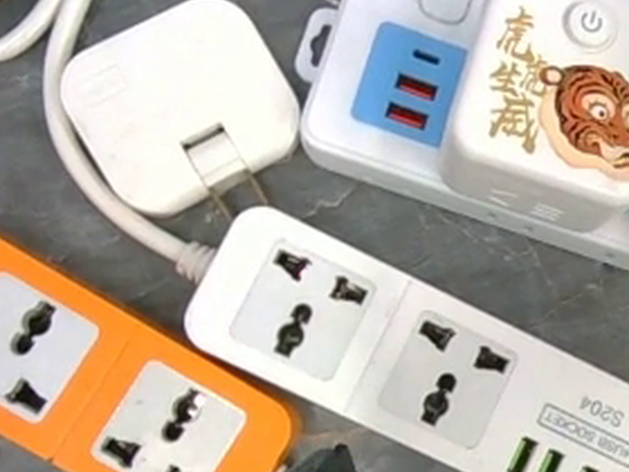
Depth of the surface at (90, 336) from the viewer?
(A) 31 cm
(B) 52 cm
(A)
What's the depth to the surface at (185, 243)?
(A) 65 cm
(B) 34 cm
(B)
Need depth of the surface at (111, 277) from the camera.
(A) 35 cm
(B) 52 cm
(A)
